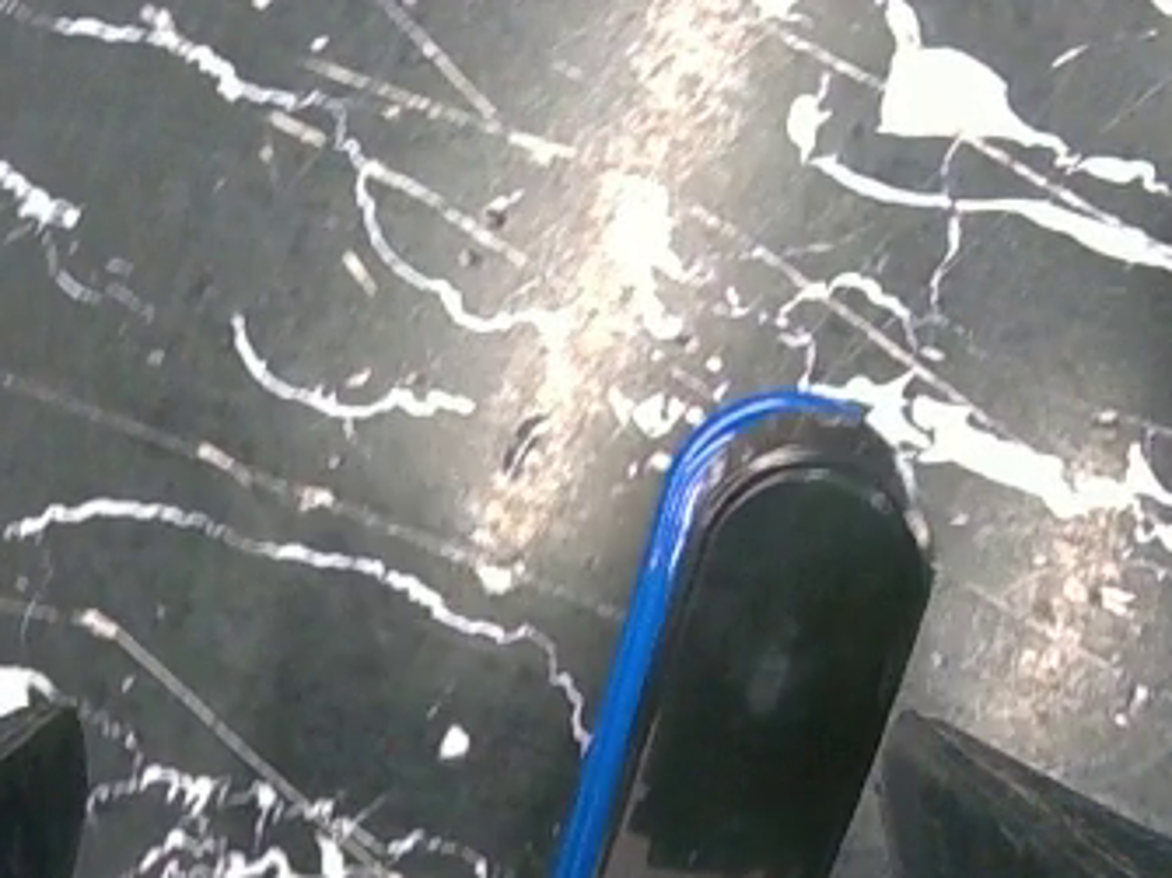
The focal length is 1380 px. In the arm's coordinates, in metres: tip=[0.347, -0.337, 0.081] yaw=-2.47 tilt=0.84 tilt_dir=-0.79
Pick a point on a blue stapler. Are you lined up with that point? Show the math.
Blue stapler: pixel (753, 673)
Going straight down, the gripper lands at: (537, 676)
Offset right in the image ~ 0.030 m
Offset up in the image ~ 0.008 m
Image right, in the arm's axes = (cos(yaw), sin(yaw)) = (cos(-2.47), sin(-2.47)) = (-0.783, -0.622)
Image up, in the arm's axes = (-sin(yaw), cos(yaw)) = (0.622, -0.783)
Move = offset right * image right + offset up * image up = 0.030 * (-0.783, -0.622) + 0.008 * (0.622, -0.783) = (-0.019, -0.025) m
Target = tip + move = (0.347, -0.337) + (-0.019, -0.025) = (0.328, -0.362) m
Distance to move = sqrt((-0.019)**2 + (-0.025)**2) = 0.031 m
Lined up (within 0.02 m)? 0.031 >= 0.02, so no
